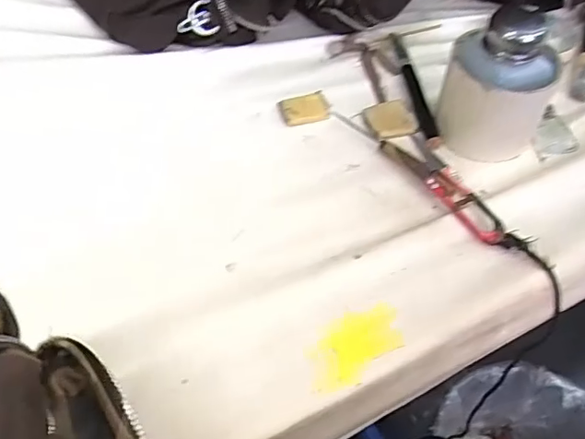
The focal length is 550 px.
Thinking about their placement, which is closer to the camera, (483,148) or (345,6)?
(483,148)

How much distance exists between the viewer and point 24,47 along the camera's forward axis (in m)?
0.533

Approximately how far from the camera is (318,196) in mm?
412

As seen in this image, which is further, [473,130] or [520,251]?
[473,130]

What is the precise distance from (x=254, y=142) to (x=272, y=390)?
20.8 centimetres

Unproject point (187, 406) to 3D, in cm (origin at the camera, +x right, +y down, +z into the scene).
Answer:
(-6.1, 10.8, 31.9)

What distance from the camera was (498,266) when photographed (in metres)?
0.368

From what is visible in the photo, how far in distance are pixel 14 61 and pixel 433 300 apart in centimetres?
43.6

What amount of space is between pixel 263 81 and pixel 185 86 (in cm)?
7.1

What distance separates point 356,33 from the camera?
0.498 metres

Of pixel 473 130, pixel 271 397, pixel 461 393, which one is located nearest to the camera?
pixel 271 397

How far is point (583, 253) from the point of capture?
0.368 metres

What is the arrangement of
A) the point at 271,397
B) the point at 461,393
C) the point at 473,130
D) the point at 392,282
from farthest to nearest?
the point at 461,393 → the point at 473,130 → the point at 392,282 → the point at 271,397

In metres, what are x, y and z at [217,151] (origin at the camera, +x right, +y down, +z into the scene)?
(-0.061, -0.055, 0.449)

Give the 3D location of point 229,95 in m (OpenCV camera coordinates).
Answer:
(-0.056, -0.112, 0.494)

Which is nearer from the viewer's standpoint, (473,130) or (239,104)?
(473,130)

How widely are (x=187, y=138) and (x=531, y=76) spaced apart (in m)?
0.269

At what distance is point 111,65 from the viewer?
0.519 meters

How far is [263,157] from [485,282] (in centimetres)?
19.1

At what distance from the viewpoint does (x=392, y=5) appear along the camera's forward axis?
465 mm

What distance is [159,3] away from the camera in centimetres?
47.1

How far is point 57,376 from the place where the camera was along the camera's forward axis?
0.243 meters

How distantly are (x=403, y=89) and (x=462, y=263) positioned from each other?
176mm
